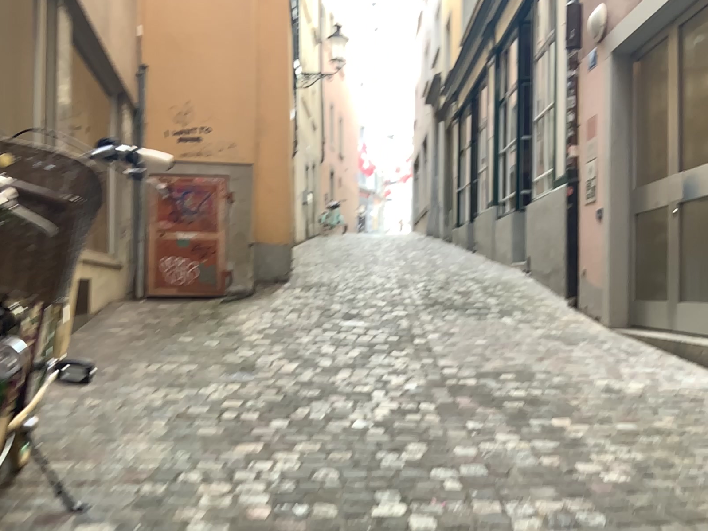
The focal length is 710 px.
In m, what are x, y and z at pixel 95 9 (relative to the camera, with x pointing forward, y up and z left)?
(4.98, 1.75, 1.77)

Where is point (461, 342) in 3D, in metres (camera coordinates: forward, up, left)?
(4.77, -0.52, -0.72)

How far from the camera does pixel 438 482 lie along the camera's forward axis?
94.3 inches

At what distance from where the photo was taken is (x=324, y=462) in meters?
2.57

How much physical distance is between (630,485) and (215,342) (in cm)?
305

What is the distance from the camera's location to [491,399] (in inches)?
137

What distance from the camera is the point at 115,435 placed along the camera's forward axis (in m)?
2.83

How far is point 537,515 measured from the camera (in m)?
2.13

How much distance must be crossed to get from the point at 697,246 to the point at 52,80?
4.02 meters

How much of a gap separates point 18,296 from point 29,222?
14cm

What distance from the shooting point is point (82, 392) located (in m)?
3.43

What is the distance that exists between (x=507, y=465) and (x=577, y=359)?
6.48 feet

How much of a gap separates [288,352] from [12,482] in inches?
89.2

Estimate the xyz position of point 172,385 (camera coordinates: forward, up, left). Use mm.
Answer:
(3620, -610, 920)

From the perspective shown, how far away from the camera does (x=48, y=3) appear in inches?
165

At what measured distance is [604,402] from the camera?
3360 millimetres

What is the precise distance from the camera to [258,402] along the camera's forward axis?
3361mm
